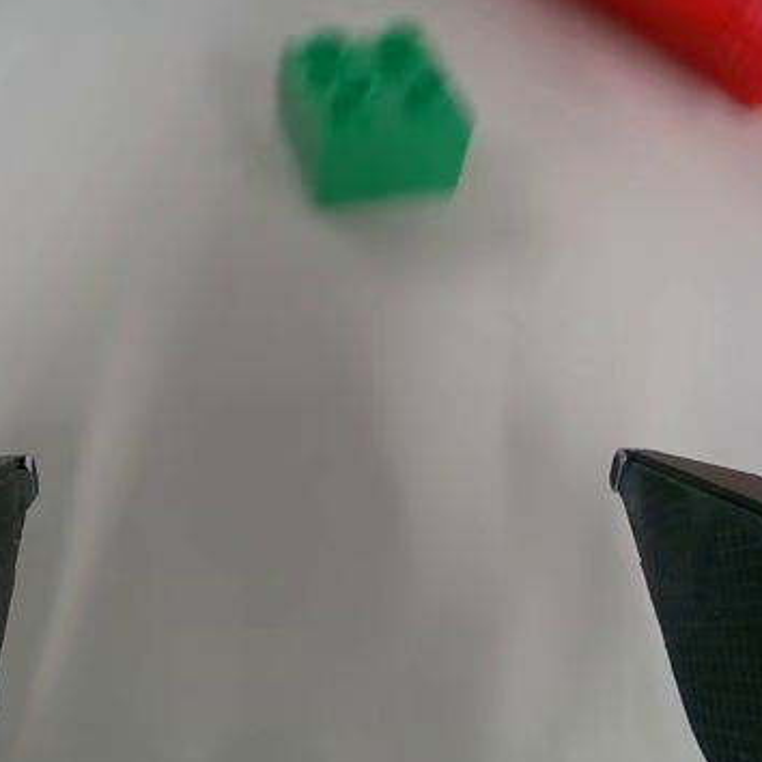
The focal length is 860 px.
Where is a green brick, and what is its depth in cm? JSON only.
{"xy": [375, 113], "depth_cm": 17.0}
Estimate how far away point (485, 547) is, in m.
0.133
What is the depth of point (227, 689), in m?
0.118
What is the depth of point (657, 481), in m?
0.095
